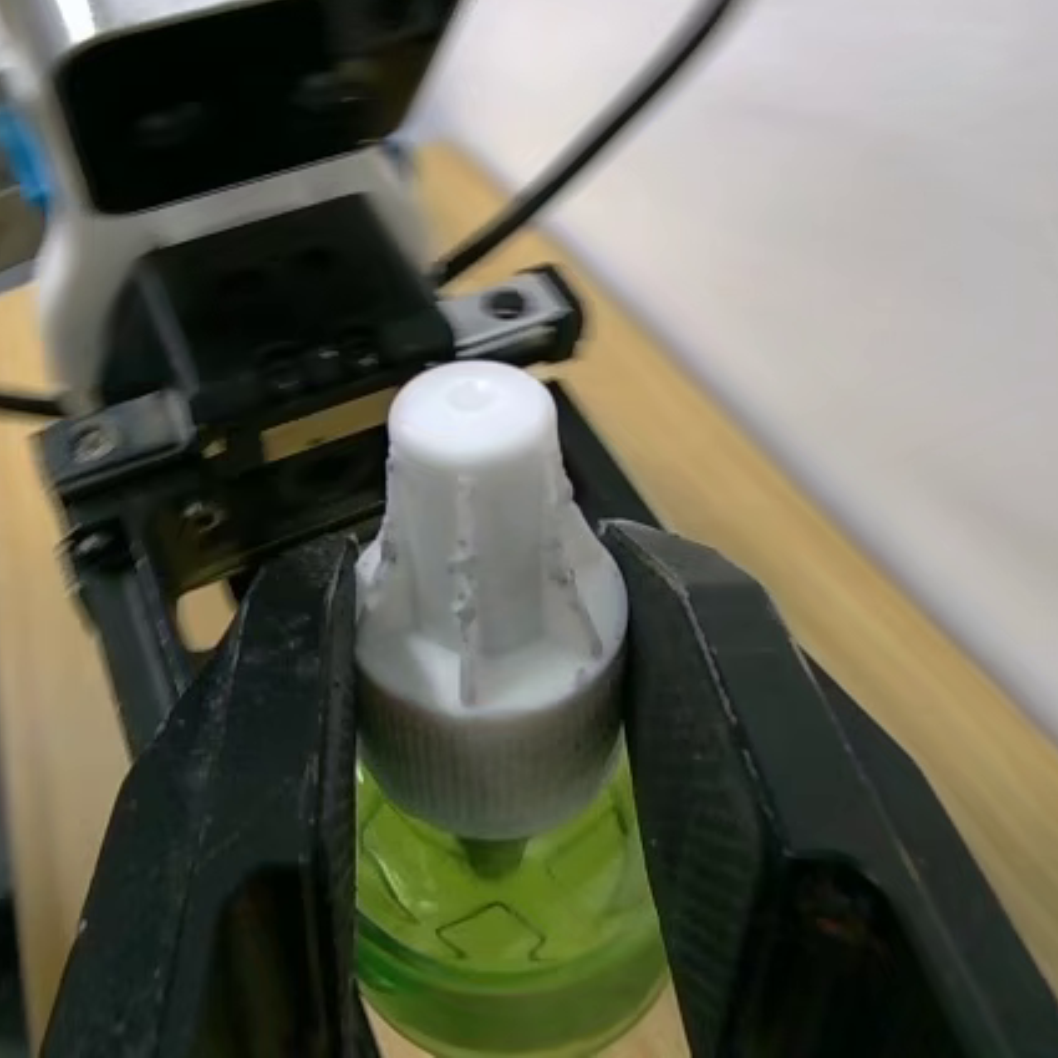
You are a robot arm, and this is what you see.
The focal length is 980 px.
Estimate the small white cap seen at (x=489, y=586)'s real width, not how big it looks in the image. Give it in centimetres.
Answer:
2 cm.
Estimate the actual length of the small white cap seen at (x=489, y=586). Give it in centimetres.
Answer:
4 cm.
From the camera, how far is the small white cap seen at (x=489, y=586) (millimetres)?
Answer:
80 mm.
